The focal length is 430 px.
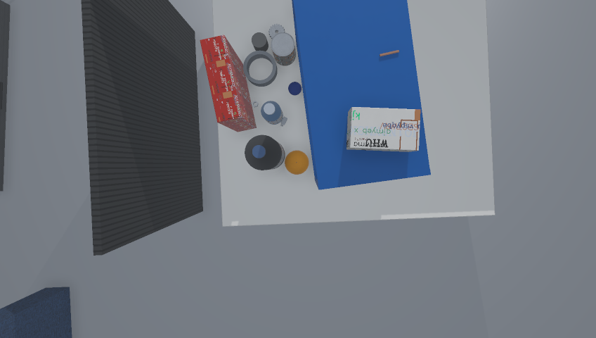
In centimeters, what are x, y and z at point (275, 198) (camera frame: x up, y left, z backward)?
(-8.8, 6.7, -131.0)

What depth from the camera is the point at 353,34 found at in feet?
2.623

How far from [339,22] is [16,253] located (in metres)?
1.905

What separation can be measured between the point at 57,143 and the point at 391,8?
172.4 cm

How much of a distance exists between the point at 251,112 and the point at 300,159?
0.201m

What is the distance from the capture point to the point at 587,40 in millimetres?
1898

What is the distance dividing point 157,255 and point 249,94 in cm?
101.9

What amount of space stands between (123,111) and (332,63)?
629 millimetres

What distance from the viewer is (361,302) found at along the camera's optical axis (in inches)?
76.05

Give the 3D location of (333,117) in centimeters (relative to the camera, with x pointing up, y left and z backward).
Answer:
(9.4, -6.6, -80.2)

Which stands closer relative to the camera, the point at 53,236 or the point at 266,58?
the point at 266,58

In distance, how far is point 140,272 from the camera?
1.955 m

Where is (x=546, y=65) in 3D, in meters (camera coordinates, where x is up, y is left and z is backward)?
(0.452, -1.092, -1.903)

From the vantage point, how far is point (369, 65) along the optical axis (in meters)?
0.799

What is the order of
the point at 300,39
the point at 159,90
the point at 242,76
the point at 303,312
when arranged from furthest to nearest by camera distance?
the point at 303,312
the point at 159,90
the point at 242,76
the point at 300,39

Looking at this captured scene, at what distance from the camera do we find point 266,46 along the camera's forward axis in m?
1.274

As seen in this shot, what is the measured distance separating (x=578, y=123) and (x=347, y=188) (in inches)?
49.67

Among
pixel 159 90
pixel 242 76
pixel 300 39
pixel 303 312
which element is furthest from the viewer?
pixel 303 312

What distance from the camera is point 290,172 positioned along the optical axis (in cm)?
127.0

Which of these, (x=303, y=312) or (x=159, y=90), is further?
(x=303, y=312)

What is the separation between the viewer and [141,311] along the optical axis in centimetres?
195.6

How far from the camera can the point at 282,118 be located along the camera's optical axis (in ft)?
4.256

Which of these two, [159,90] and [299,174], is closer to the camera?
[299,174]
